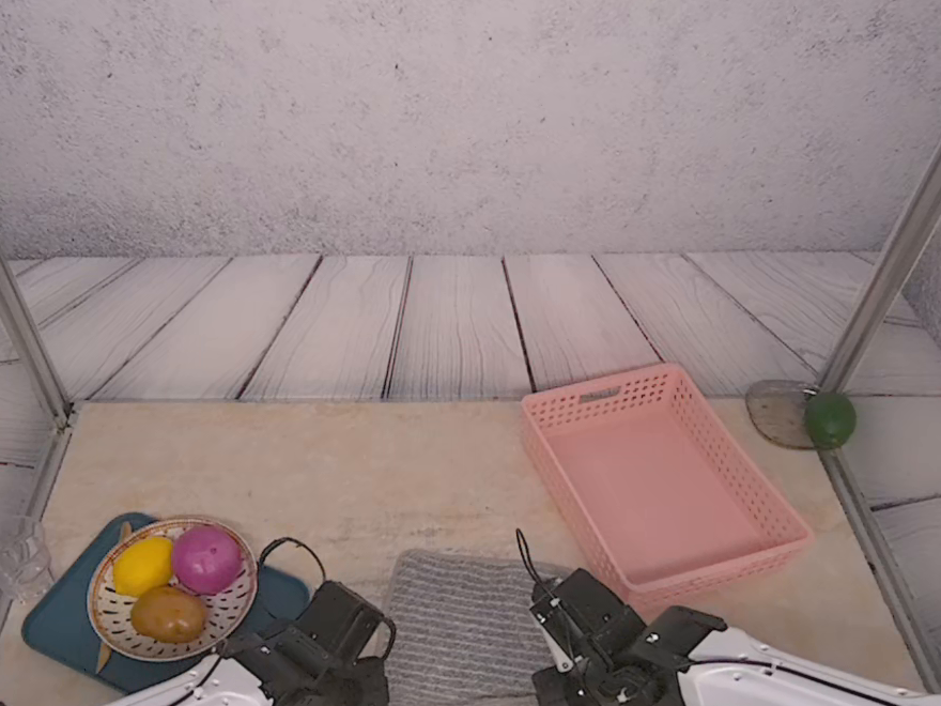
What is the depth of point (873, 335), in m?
1.15
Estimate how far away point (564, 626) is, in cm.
69.9
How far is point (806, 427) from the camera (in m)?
1.19
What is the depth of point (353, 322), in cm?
115.8
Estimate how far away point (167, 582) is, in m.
1.00
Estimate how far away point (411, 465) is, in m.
1.17
